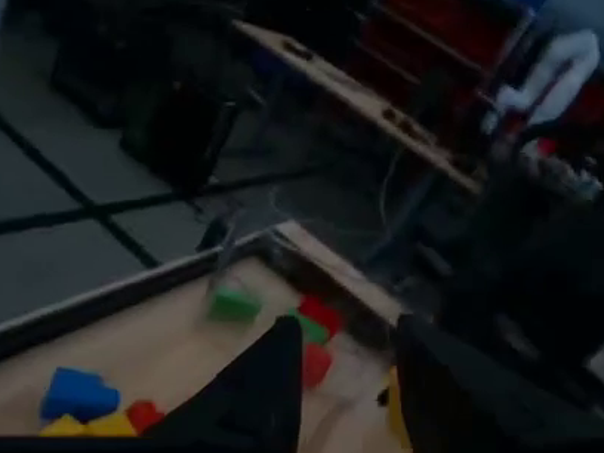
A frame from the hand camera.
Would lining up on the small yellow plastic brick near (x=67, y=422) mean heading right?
No
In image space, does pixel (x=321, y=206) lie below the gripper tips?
No.
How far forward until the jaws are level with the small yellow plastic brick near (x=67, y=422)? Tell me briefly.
The small yellow plastic brick near (x=67, y=422) is 22.8cm ahead.
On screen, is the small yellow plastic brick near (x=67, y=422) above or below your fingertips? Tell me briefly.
In the photo, the small yellow plastic brick near (x=67, y=422) is below the fingertips.
